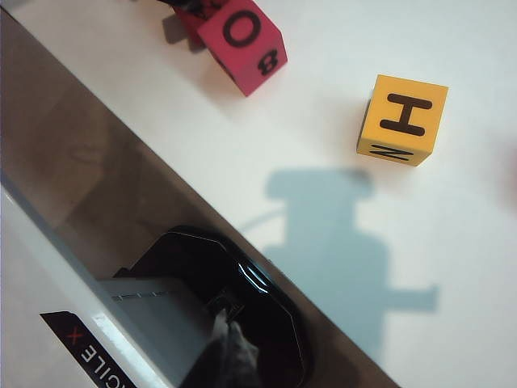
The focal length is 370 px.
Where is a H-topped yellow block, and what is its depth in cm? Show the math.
Position in the image: (399, 131)
Edges: (392, 160), (411, 80)
Span in the image = √((411 − 392)² + (160 − 80)²) = 82 px
True span ≈ 6.3 cm
Distance from the camera = focal length × true span / span in the image = 370 × 6.3 / 82 = 28.4 cm
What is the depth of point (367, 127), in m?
0.266
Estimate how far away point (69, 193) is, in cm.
121.7
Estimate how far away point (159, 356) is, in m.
0.329
